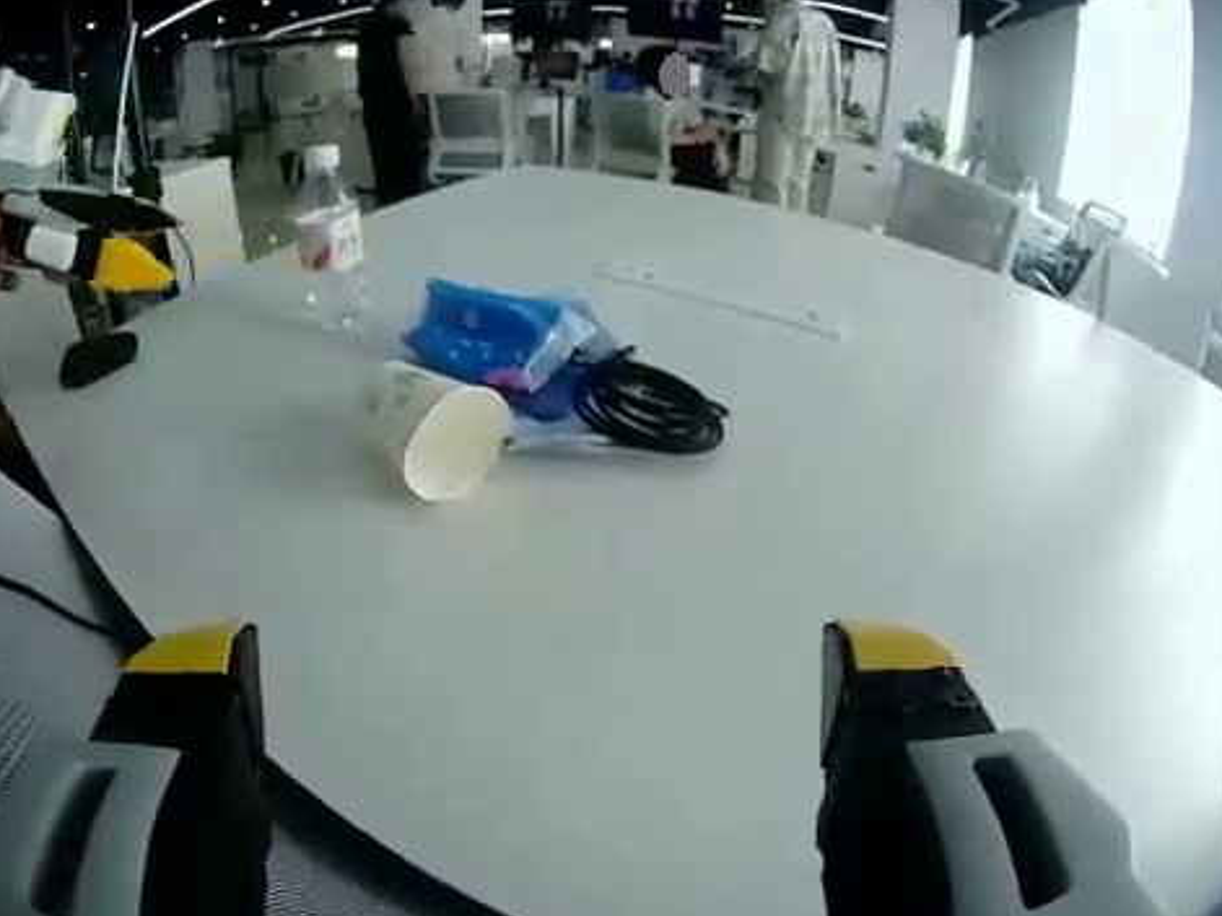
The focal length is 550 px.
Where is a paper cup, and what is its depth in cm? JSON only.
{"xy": [439, 429], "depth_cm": 30.6}
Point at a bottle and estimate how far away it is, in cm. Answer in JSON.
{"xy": [325, 216], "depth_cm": 44.7}
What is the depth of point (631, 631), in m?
0.25
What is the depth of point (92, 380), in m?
0.42
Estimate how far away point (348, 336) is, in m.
0.50
